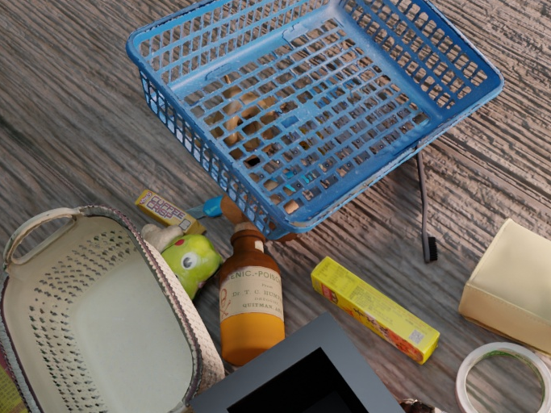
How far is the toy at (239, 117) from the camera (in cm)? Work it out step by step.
Opposite edges: (205, 118), (277, 118)
Physical span ≈ 8.5 cm
Apparent span = 277 - 205 = 72 px
Focal length ≈ 740 px
Depth = focal length · physical span / apparent span = 740 · 8.5 / 72 = 87.4 cm
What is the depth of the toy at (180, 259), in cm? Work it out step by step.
Opposite edges: (147, 224), (199, 289)
Physical span ≈ 9.6 cm
Apparent span = √((199 - 147)² + (289 - 224)²) = 83 px
Depth = focal length · physical span / apparent span = 740 · 9.6 / 83 = 85.6 cm
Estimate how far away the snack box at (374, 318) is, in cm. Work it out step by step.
Opposite edges: (314, 268), (433, 351)
Physical span ≈ 15.3 cm
Apparent span = √((433 - 314)² + (351 - 268)²) = 145 px
Depth = focal length · physical span / apparent span = 740 · 15.3 / 145 = 78.1 cm
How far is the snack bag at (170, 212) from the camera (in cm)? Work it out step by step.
Opposite edges: (139, 195), (201, 234)
Physical span ≈ 8.8 cm
Apparent span = √((201 - 139)² + (234 - 195)²) = 73 px
Depth = focal length · physical span / apparent span = 740 · 8.8 / 73 = 89.2 cm
